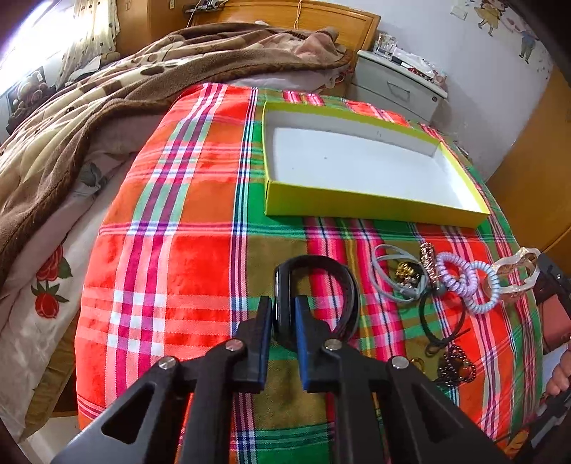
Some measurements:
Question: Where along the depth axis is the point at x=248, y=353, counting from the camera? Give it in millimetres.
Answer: 76 millimetres.

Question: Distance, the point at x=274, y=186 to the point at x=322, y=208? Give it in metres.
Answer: 0.043 metres.

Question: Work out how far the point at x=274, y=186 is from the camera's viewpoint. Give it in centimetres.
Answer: 14.2 centimetres.

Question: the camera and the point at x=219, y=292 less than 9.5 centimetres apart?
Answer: No.

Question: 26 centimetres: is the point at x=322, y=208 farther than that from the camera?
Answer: No.

